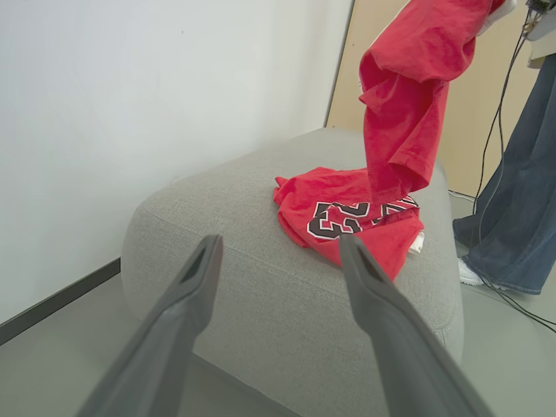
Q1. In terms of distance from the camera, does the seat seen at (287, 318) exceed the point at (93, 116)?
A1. No.

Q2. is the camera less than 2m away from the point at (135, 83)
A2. Yes.

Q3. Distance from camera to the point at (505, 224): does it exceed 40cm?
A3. Yes.

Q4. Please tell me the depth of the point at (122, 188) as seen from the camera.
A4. Estimated at 0.723m.

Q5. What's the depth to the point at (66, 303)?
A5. Depth: 0.678m.

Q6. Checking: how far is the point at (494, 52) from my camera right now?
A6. I'd say 1.386m.

